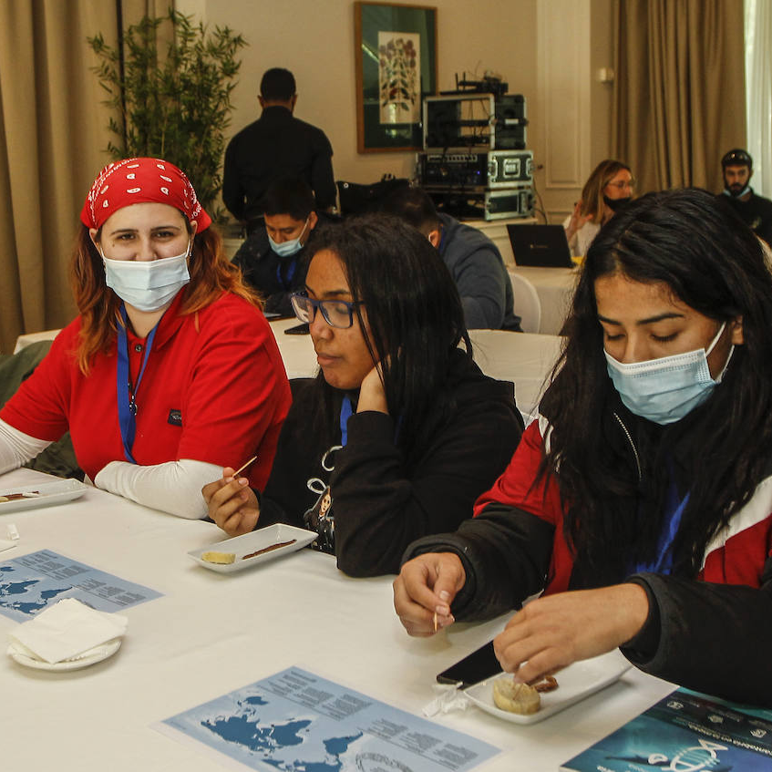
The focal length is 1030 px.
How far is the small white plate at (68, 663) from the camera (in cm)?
121.5
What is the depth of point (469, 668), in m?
1.176
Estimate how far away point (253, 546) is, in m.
1.617
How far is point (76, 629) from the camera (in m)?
1.258
